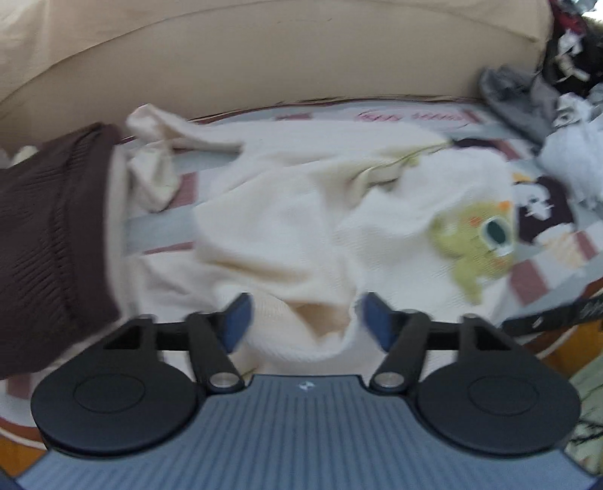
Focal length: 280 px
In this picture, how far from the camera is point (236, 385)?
6.3 cm.
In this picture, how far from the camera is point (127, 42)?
33.1 cm.
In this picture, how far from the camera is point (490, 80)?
53.0 cm.
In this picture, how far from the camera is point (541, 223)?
33.3 cm.
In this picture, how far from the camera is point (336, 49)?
46.2 cm.
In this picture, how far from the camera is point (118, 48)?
33.3 cm.
